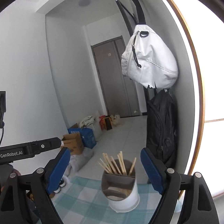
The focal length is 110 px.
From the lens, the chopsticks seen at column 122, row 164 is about 0.30 m away.
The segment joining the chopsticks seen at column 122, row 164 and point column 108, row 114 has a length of 2.53 m.
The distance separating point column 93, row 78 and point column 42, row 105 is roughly 1.65 m.
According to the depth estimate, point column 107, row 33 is 2.16 m from the camera.
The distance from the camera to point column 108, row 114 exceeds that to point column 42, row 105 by 1.73 m.
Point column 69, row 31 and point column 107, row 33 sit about 0.94 m from each other.
